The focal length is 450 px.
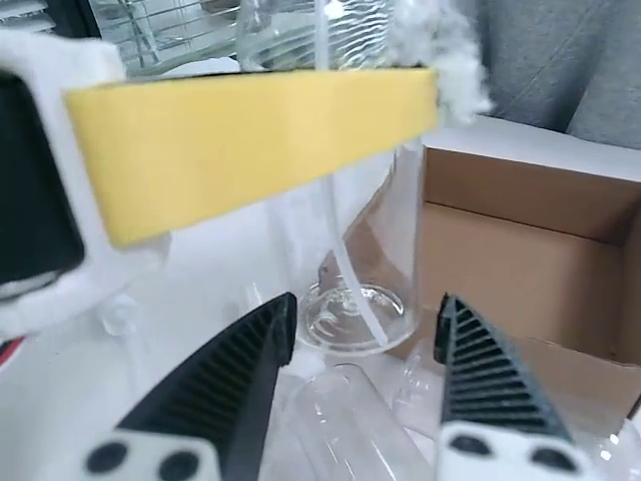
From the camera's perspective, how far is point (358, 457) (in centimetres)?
20.6

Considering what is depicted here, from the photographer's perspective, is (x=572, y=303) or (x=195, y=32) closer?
(x=572, y=303)

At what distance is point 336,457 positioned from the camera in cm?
20.7

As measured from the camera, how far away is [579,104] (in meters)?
0.409

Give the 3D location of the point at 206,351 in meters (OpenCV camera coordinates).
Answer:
(-0.028, 0.025, 0.102)

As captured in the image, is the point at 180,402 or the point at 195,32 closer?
the point at 180,402

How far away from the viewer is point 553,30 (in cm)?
40.1

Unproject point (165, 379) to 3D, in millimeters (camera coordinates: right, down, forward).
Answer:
(-34, 29, 93)

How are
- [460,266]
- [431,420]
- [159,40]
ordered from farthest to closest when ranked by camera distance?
[159,40] > [460,266] > [431,420]

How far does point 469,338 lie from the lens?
0.105 m

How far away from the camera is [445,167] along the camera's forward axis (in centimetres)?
32.4

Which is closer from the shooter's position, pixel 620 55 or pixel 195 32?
pixel 620 55

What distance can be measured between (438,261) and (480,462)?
24.1cm

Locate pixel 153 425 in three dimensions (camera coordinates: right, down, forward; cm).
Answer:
(-3.2, 3.3, 8.2)

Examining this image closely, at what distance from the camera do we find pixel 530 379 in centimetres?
9.0

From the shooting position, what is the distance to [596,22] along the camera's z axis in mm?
368

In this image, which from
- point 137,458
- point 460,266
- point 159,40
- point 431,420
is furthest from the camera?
point 159,40

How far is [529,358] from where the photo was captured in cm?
18.3

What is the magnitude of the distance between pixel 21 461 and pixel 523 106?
48.7cm

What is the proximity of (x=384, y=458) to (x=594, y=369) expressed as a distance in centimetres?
9.7

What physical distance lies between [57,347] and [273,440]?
0.503 ft

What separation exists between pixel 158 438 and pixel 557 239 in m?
0.294

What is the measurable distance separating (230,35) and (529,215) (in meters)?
0.677
